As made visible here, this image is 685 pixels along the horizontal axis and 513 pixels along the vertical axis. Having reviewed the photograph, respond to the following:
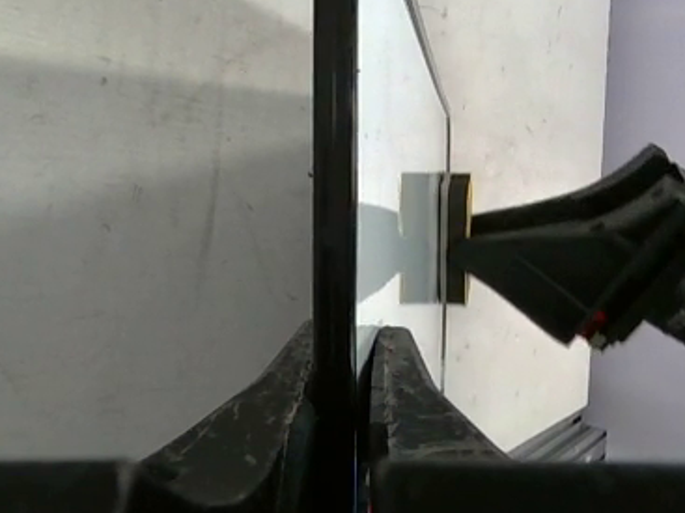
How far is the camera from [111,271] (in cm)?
29.3

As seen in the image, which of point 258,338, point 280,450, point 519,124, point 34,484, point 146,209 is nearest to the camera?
point 34,484

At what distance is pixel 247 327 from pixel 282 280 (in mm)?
33

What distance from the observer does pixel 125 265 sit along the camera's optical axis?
29.7 centimetres

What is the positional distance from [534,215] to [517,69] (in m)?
0.228

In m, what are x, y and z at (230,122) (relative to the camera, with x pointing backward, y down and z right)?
(-0.340, -0.062, -0.051)

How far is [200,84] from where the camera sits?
1.061 feet

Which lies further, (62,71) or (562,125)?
(562,125)

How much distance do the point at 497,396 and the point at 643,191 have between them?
267 millimetres

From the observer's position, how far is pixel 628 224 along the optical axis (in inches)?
14.25

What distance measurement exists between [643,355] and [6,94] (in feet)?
2.561

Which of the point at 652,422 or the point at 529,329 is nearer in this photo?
the point at 529,329

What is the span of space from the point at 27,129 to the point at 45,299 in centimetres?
6.1

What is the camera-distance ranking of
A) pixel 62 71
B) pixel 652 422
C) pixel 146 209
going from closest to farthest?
pixel 62 71 → pixel 146 209 → pixel 652 422

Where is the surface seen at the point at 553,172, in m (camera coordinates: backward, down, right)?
(-0.687, -0.080, 0.201)

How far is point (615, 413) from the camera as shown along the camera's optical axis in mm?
879

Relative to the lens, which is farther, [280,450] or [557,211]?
[557,211]

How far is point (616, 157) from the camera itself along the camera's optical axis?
859 millimetres

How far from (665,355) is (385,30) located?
0.807m

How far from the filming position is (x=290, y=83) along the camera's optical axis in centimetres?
37.1

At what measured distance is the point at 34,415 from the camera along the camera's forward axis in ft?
0.883

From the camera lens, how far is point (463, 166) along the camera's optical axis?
1.747 ft

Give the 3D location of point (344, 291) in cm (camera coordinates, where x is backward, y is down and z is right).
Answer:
(-10.3, 0.5, 0.0)
